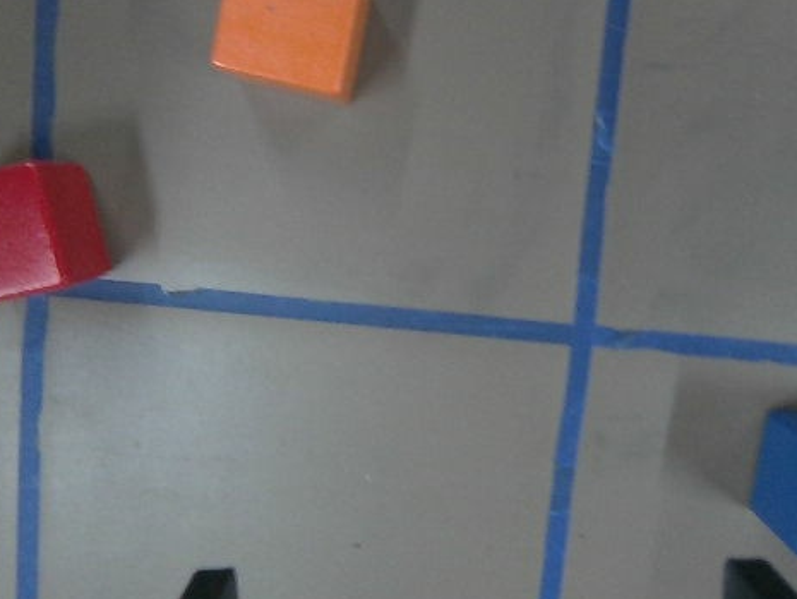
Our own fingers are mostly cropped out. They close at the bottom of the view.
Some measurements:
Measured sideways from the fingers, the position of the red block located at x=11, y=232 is 6.6 in to the left.
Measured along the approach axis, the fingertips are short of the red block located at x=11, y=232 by 6.0 in.
